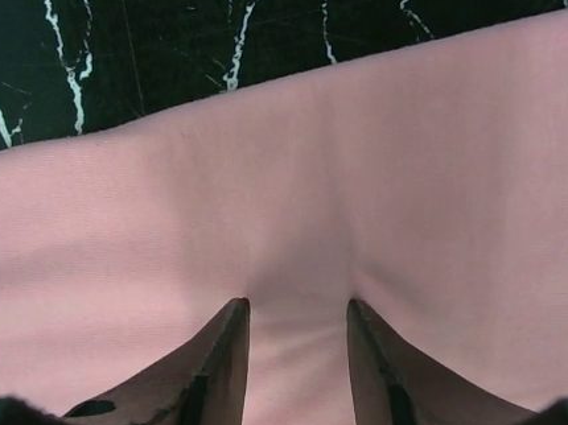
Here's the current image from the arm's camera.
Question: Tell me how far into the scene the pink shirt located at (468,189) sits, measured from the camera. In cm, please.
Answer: 13 centimetres

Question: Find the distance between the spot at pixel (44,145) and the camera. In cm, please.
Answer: 16 centimetres

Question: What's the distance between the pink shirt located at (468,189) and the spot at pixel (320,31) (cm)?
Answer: 6 centimetres

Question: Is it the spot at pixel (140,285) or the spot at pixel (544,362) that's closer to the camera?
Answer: the spot at pixel (544,362)

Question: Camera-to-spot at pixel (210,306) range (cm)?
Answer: 16 centimetres

